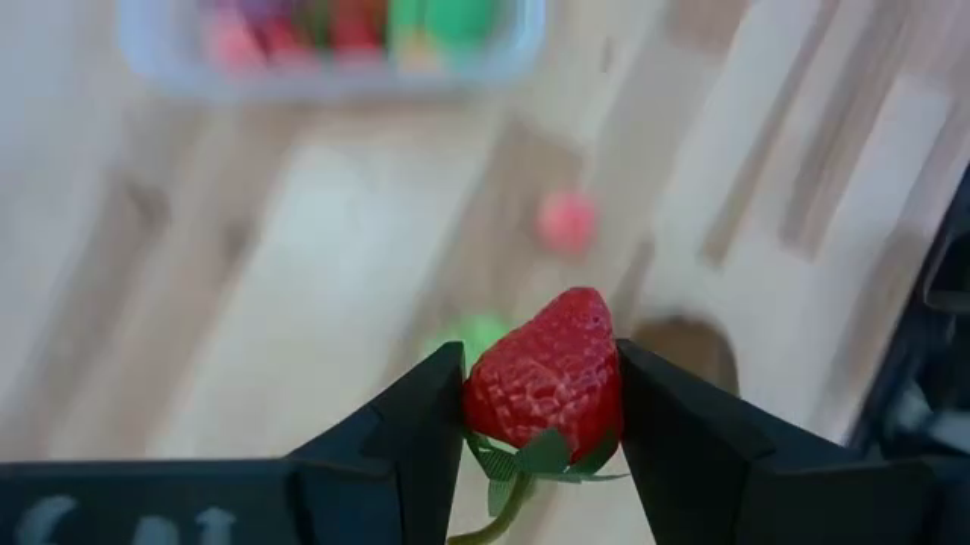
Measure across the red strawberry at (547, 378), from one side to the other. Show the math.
True span: about 2.6 cm
Opposite edges: (512, 332), (596, 444)
Span in pixels = sqrt((596 - 512)^2 + (444 - 332)^2) = 140 px
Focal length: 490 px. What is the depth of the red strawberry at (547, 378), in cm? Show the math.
Depth = focal length * true span / span in pixels = 490 * 2.6 / 140 = 9.1 cm
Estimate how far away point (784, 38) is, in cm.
25.9
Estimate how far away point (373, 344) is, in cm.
25.0
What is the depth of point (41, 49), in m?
0.249
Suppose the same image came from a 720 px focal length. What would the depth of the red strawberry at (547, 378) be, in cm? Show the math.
Depth = focal length * true span / span in pixels = 720 * 2.6 / 140 = 13.4 cm
